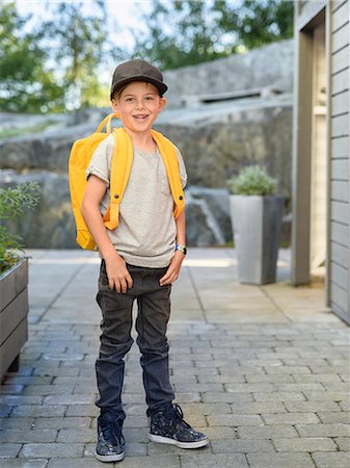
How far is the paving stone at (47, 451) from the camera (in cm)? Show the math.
Endpoints: (21, 450), (83, 450)
True size ≈ 25.1 cm
Apparent size = 83 − 21 = 62 px
Focal length ≈ 800 px
Distance from the camera = focal length × true size ÷ apparent size = 800 × 25.1 ÷ 62 = 323.9 cm
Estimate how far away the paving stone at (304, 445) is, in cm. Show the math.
Endpoints: (274, 445), (335, 444)
True size ≈ 25.1 cm
Apparent size = √((335 − 274)² + (445 − 444)²) = 61 px
Distance from the camera = focal length × true size ÷ apparent size = 800 × 25.1 ÷ 61 = 329.2 cm
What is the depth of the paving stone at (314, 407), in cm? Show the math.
Endpoints: (286, 407), (340, 406)
True size ≈ 26.0 cm
Apparent size = √((340 − 286)² + (407 − 406)²) = 54 px
Distance from the camera = focal length × true size ÷ apparent size = 800 × 26.0 ÷ 54 = 385.2 cm
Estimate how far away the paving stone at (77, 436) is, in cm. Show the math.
Endpoints: (58, 435), (96, 435)
True size ≈ 16.2 cm
Apparent size = 96 − 58 = 38 px
Distance from the camera = focal length × true size ÷ apparent size = 800 × 16.2 ÷ 38 = 341.1 cm
